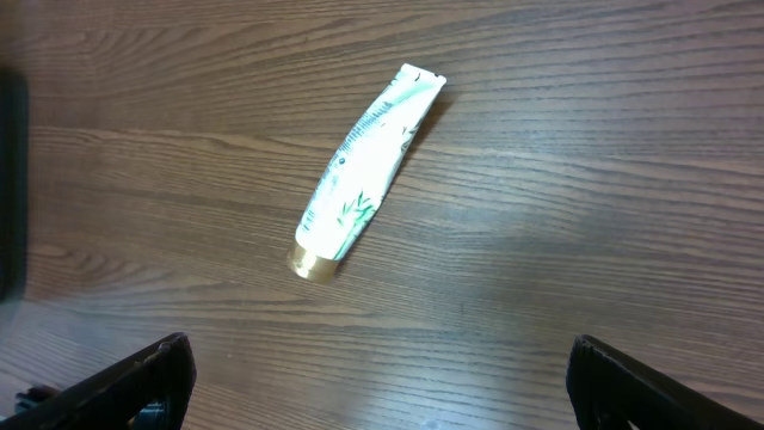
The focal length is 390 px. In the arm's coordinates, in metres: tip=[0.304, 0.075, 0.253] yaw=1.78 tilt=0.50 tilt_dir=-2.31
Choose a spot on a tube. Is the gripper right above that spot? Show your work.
Tube: pixel (353, 184)
Spot straight below the gripper: (468, 245)
Gap right in the picture ≈ -0.095 m
Gap up in the picture ≈ 0.052 m
Picture right, in the arm's axes = (cos(yaw), sin(yaw)) = (cos(1.78), sin(1.78)) = (-0.208, 0.978)
Picture up, in the arm's axes = (-sin(yaw), cos(yaw)) = (-0.978, -0.208)
Move = gap right * picture right + gap up * picture up = -0.095 * (-0.208, 0.978) + 0.052 * (-0.978, -0.208) = (-0.031, -0.104) m
Target = tip + move = (0.304, 0.075) + (-0.031, -0.104) = (0.273, -0.029) m
Length of the move = sqrt((-0.031)^2 + (-0.104)^2) = 0.109 m
Lined up (within 0.02 m)? 0.109 >= 0.02, so no
